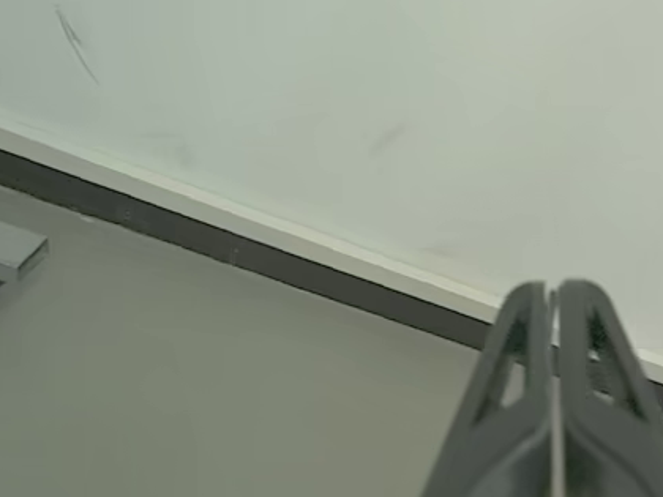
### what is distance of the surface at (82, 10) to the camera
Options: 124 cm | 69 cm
69 cm

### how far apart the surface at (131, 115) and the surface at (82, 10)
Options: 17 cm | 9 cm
9 cm

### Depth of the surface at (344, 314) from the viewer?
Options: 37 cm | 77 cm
77 cm

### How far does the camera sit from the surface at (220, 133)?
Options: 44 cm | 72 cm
72 cm

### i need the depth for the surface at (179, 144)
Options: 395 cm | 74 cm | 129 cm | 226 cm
74 cm

